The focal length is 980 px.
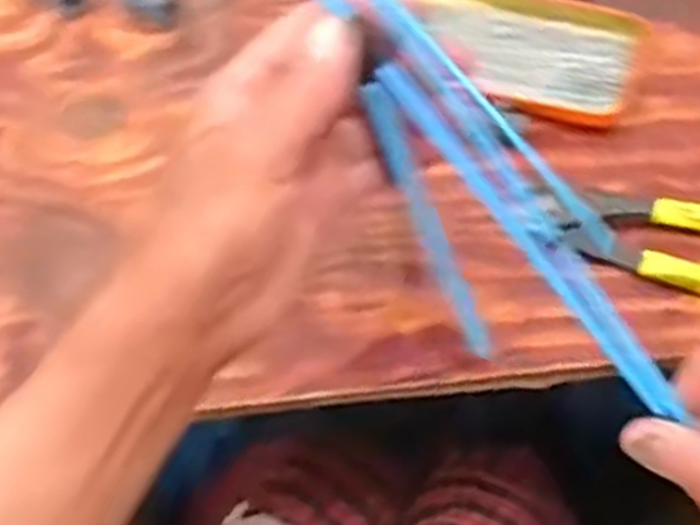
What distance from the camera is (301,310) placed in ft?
1.58

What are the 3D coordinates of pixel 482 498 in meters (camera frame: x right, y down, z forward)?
(0.091, 0.160, 0.660)

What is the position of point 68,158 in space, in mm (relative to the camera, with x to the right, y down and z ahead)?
(-153, -58, 566)

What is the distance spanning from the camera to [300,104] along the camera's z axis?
0.35 m

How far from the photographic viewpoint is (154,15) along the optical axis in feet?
1.95

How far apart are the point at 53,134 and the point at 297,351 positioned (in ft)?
0.68

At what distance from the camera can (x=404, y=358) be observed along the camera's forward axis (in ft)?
1.56

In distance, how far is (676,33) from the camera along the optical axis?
546 millimetres

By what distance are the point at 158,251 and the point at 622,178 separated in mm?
278

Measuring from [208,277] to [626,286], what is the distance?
0.742ft

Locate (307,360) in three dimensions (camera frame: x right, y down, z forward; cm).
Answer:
(-1.9, 4.7, 47.6)

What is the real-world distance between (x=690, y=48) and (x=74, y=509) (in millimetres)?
402

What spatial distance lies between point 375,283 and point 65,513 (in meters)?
0.20

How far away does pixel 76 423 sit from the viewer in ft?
1.13

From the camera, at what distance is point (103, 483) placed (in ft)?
1.16

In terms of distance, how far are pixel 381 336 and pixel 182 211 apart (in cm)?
16.5

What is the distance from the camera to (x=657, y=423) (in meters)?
0.38

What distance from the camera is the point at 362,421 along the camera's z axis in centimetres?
92.9
